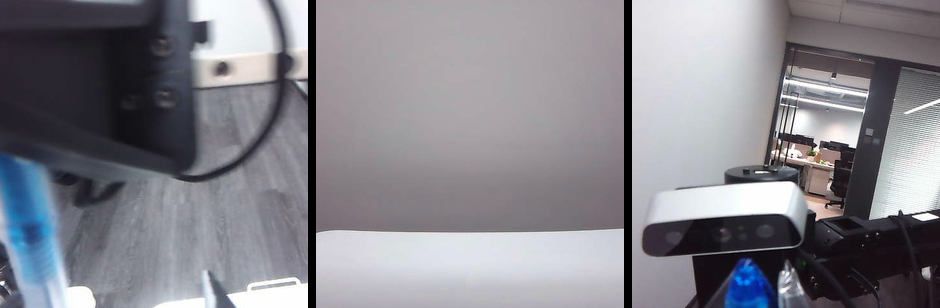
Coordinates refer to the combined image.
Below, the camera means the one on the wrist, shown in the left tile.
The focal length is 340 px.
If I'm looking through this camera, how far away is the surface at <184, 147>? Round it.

0.09 m

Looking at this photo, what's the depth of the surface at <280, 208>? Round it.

1.51 m

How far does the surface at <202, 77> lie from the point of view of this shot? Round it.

0.10 m

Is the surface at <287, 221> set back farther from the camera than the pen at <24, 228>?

yes

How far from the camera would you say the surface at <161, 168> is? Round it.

0.09 m

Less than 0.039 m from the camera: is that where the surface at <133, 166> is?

no

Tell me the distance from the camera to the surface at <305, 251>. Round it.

1.29 m

